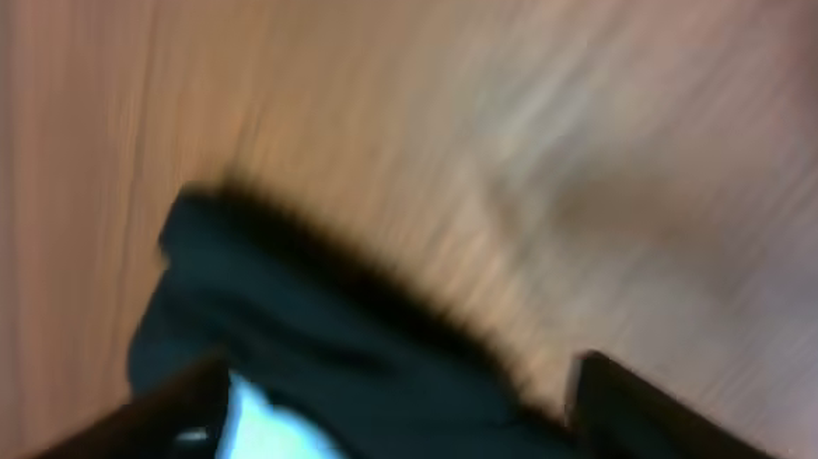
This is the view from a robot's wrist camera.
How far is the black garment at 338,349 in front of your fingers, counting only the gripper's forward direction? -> 9.6 centimetres.
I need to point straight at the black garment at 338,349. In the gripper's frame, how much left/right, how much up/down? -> Left by 3.2 centimetres, down by 8.0 centimetres.
